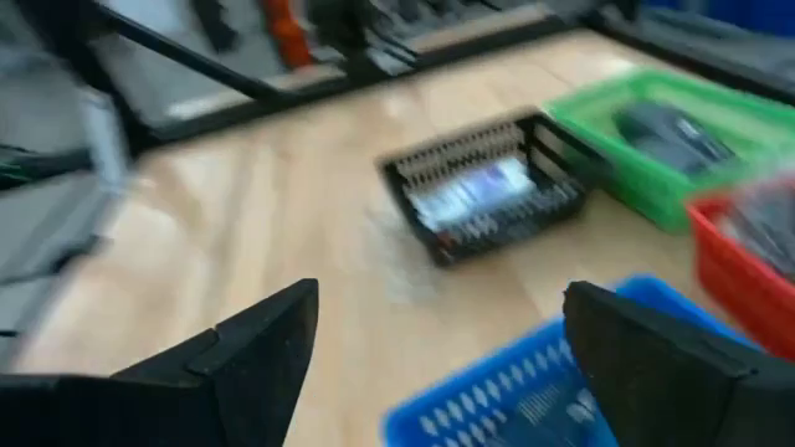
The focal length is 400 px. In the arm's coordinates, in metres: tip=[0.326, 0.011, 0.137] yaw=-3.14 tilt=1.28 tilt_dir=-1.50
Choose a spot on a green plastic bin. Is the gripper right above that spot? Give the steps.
Green plastic bin: pixel (621, 174)
Where the gripper would land: below the image
Offset right in the image ≈ 0.138 m
Offset up in the image ≈ 0.192 m
Image right, in the arm's axes = (cos(yaw), sin(yaw)) = (cos(-3.14), sin(-3.14)) = (-1.000, -0.002)
Image up, in the arm's axes = (-sin(yaw), cos(yaw)) = (0.002, -1.000)
Move = offset right · image right + offset up · image up = 0.138 · (-1.000, -0.002) + 0.192 · (0.002, -1.000) = (-0.138, -0.192) m
Goal = tip + move = (0.326, 0.011) + (-0.138, -0.192) = (0.188, -0.181) m
Length of the move = √((-0.138)² + (-0.192)²) = 0.236 m
Lined up (within 0.02 m)? 0.236 ≥ 0.02, so no
